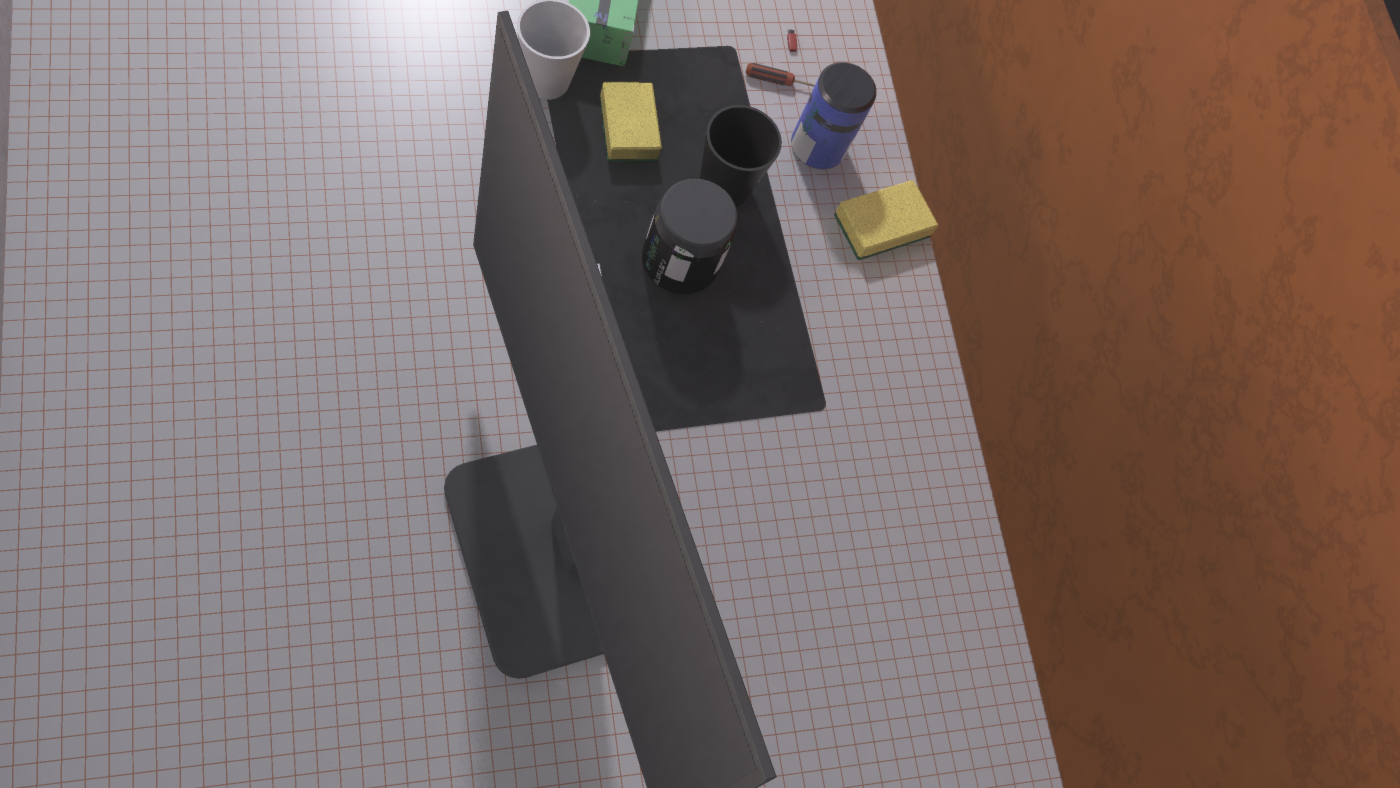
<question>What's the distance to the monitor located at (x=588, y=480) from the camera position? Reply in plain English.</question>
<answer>The monitor located at (x=588, y=480) lies at roughly 1.1 metres from the camera.</answer>
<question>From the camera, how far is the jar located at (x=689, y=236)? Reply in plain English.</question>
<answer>The distance between the lens and the jar located at (x=689, y=236) is 1.4 metres.</answer>
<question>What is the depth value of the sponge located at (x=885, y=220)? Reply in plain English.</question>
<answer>Relative to the camera, the sponge located at (x=885, y=220) sits at a depth of 1.6 metres.</answer>
